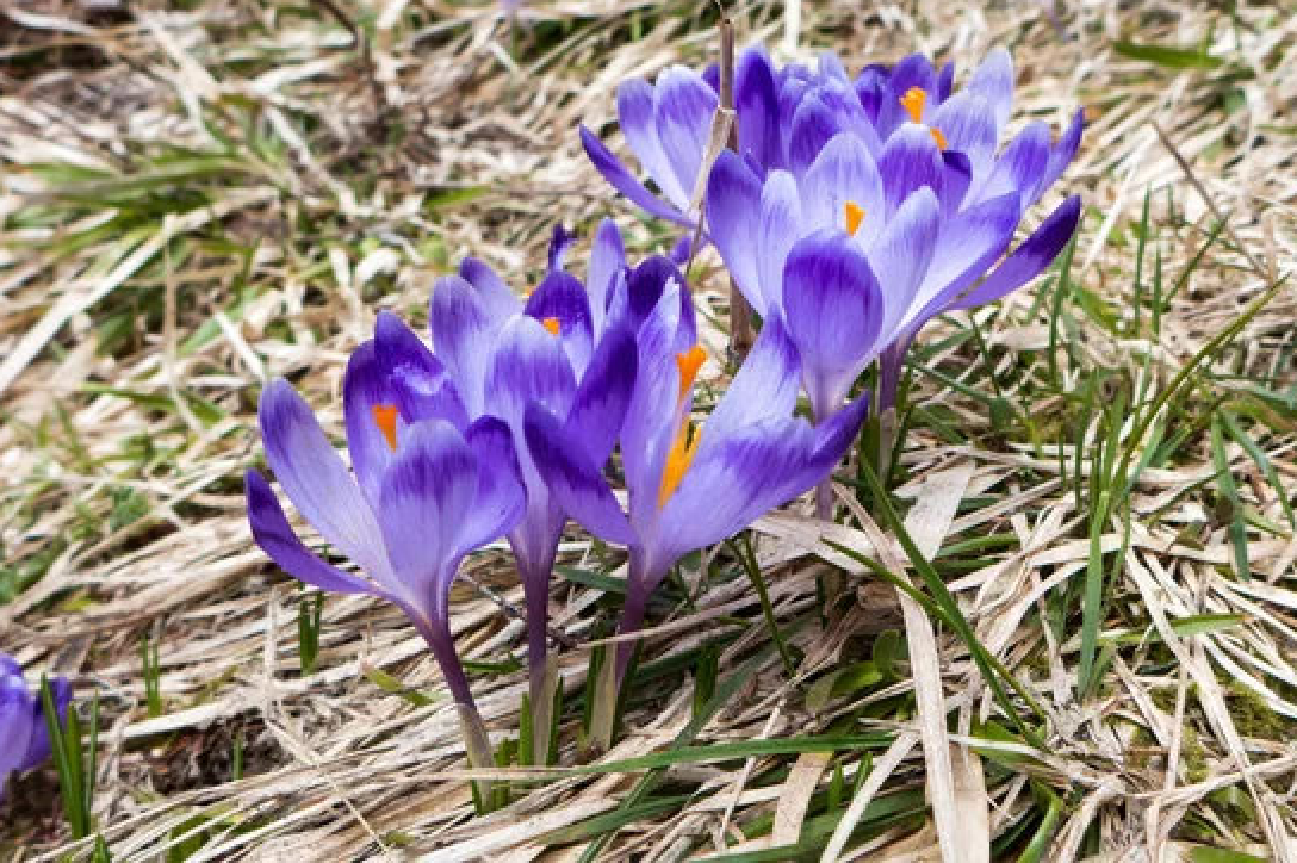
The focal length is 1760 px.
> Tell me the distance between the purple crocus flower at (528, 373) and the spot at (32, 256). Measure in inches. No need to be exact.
23 inches
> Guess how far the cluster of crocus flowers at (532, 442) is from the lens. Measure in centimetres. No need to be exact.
37 centimetres
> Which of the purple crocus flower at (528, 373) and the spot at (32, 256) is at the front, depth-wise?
the purple crocus flower at (528, 373)
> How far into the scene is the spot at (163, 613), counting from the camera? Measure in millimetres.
605 millimetres
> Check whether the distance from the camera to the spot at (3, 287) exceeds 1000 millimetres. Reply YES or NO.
NO
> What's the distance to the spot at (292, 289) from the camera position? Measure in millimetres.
816 millimetres
